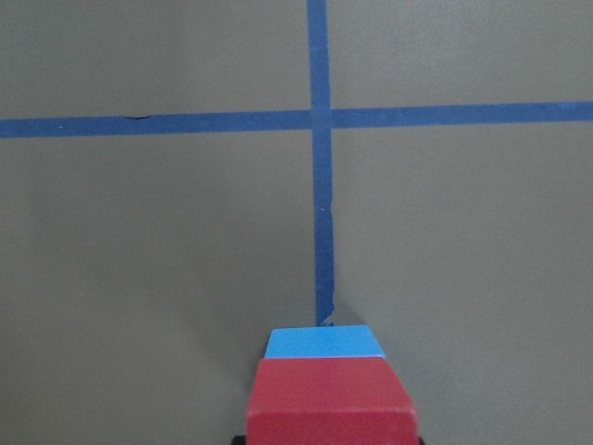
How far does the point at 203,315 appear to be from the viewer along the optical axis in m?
0.227

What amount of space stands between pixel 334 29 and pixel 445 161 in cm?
9.0

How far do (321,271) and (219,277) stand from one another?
0.178ft

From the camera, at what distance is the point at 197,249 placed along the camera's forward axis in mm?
226

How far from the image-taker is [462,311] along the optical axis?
8.80 inches

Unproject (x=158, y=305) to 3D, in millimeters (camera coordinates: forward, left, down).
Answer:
(227, 73, 43)

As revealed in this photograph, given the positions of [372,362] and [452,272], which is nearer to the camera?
[372,362]

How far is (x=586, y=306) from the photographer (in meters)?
0.222

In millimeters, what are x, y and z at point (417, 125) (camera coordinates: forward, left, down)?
(223, -63, -51)

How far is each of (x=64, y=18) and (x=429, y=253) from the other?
8.99 inches

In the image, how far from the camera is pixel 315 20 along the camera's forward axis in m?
0.223

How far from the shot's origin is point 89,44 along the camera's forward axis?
0.226m

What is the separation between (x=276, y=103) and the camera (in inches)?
8.82

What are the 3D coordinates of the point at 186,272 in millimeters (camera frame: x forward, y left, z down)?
(227, 58, 25)

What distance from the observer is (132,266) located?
0.227 meters

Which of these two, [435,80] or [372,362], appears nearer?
[372,362]

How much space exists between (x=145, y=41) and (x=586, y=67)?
22.9cm

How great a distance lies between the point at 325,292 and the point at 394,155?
80mm

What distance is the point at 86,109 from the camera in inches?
8.92

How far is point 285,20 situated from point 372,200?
0.340 ft
